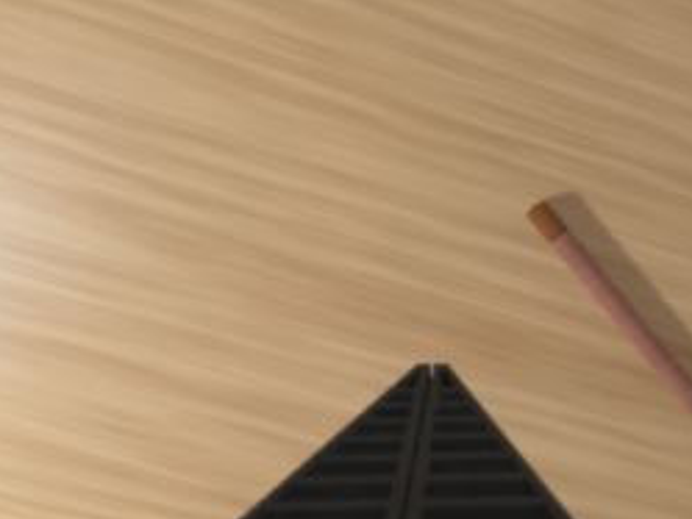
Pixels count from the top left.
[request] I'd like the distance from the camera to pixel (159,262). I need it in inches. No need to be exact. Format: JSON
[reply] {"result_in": 13}
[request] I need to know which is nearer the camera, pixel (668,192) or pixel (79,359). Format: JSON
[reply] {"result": "pixel (668,192)"}
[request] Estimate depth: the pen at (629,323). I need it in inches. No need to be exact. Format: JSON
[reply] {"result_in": 12}
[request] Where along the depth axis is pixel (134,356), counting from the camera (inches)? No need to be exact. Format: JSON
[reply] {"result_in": 14}
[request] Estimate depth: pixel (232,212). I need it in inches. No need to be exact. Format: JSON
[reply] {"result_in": 13}
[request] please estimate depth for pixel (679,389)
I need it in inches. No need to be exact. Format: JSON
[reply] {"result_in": 12}
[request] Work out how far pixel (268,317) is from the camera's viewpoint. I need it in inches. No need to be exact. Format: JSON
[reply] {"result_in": 13}
